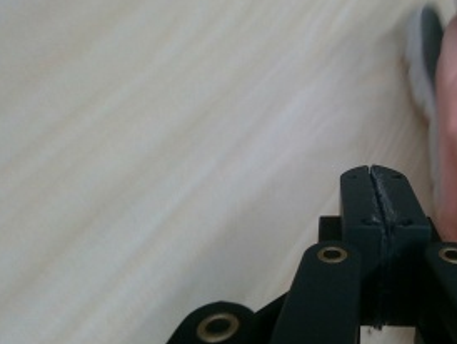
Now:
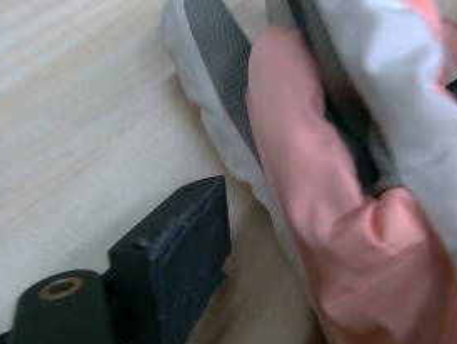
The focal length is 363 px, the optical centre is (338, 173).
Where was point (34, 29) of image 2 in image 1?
[237, 109]
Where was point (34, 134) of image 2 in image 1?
[245, 171]
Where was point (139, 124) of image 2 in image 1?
[296, 160]
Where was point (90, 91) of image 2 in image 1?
[269, 142]
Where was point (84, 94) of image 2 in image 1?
[266, 145]
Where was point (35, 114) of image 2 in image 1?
[244, 160]
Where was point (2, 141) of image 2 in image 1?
[232, 176]
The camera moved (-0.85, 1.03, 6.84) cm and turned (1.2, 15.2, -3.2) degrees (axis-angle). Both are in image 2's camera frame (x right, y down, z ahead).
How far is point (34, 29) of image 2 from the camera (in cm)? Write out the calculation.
Same point in image 1: (237, 109)
Lens distortion: small
Without the rotation = (237, 109) rotated by (-1.2, -15.2, 3.2) degrees = (127, 101)
Disparity in x = 127 - 34 = 93 px
Pixels from centre = 127 - 338 = -211 px
Depth = (focal length × move right - pixels from centre × move ahead) / disparity = (363 × (-0.85) - (-211) × 6.84) / 93 = (-308.55 - (-1443.24)) / 93 = 1134.69 / 93 = 12.2 cm
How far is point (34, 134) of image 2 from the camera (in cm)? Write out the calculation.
Same point in image 1: (245, 171)
Lens distortion: small
Without the rotation = (245, 171) rotated by (-1.2, -15.2, 3.2) degrees = (132, 170)
Disparity in x = 132 - 34 = 98 px
Pixels from centre = 132 - 338 = -206 px
Depth = (focal length × move right - pixels from centre × move ahead) / disparity = (363 × (-0.85) - (-206) × 6.84) / 98 = (-308.55 - (-1409.04)) / 98 = 1100.49 / 98 = 11.2 cm
